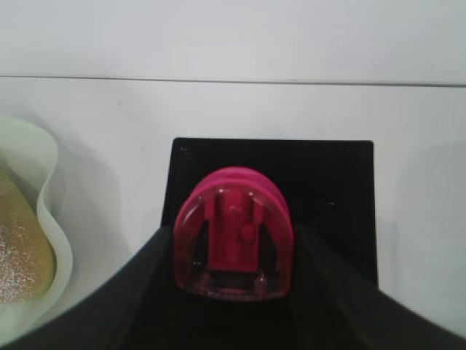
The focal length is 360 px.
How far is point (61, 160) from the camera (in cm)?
26.4
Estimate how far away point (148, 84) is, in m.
0.273
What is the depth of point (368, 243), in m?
0.114
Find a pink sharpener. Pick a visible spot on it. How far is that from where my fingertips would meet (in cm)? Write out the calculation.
Where the fingertips would meet: pixel (230, 235), depth ≈ 12.1 cm
Pink sharpener: pixel (233, 233), depth ≈ 10.7 cm
Forward = object depth - fingertip depth = 10.7 - 12.1 = -1.4 cm
Right of the fingertips ≈ 0.1 cm
Down from the fingertips ≈ -0.4 cm
Distance = √(forward² + right² + down²) = √((-1.4)² + 0.1² + (-0.4)²) = 1.5 cm
